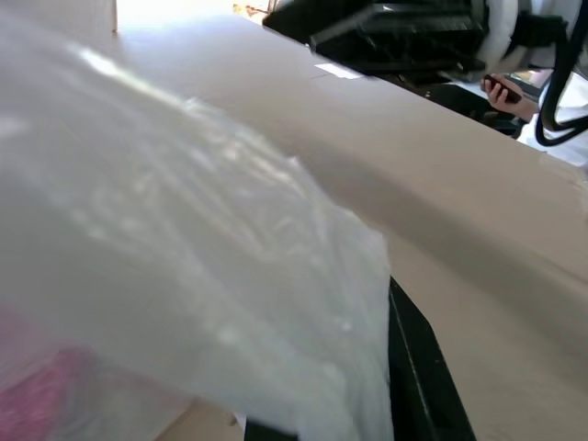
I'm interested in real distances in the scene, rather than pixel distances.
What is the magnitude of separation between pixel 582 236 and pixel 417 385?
38.2 centimetres

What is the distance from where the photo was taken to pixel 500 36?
15.8 cm

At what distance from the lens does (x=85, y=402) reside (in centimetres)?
12.8

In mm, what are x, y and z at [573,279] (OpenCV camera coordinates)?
(216, 45, 275)

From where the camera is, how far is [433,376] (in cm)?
6.2

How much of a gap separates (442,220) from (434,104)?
49.3 cm

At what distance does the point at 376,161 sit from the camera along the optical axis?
355 mm

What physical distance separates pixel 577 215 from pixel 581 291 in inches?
6.28

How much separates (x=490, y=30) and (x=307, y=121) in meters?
0.25

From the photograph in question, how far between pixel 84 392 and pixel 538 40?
9.75 inches

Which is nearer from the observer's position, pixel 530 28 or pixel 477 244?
pixel 530 28

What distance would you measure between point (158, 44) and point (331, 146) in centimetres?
28.3

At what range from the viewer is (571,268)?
28.9cm

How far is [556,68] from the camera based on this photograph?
18.0 cm

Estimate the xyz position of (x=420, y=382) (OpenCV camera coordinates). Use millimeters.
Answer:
(21, 27, 60)

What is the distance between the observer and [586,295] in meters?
0.26

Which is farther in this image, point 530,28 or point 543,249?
point 543,249

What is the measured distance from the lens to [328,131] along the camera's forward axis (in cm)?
38.2

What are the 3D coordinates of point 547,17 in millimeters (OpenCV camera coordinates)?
(118, -95, 166)

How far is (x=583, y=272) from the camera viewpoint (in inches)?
11.36
